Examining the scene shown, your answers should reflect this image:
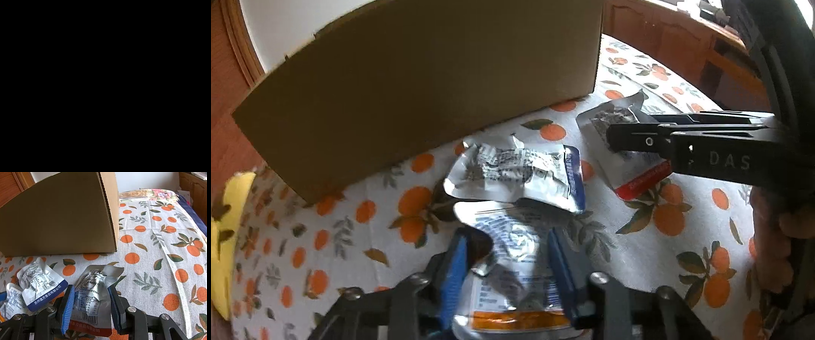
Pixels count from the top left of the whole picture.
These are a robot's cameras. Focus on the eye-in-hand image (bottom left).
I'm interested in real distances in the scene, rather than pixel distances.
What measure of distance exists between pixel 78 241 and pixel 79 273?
1.76 inches

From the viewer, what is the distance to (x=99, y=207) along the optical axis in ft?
0.37

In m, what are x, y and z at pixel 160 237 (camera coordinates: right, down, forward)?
(0.095, -0.031, 0.170)

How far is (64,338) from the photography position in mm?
95

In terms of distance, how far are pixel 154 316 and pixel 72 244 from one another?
139mm

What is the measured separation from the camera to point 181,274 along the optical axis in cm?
12.0

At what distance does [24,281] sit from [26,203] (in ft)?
0.39

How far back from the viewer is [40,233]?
14.9 cm

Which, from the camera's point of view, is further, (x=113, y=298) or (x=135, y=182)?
(x=135, y=182)

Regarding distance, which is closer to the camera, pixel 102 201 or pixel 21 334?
pixel 21 334

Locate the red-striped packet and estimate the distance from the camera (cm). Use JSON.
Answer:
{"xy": [92, 295], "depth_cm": 10.5}

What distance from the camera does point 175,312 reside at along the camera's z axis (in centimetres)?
9.3

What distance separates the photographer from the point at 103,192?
0.326 feet

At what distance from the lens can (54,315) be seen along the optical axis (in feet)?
0.22

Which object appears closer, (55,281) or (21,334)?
(21,334)

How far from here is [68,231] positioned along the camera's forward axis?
0.14 metres

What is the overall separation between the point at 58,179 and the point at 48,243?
4.23 inches

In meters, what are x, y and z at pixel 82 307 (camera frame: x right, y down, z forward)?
(-0.021, 0.052, 0.104)
